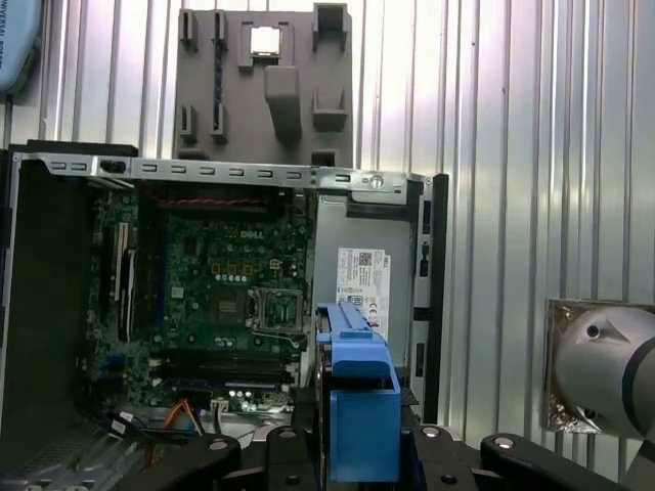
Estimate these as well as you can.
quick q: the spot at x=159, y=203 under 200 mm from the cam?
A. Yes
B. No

B. No

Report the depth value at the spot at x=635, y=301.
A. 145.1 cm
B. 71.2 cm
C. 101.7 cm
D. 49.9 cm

D. 49.9 cm

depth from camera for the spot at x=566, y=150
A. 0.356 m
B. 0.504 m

B. 0.504 m

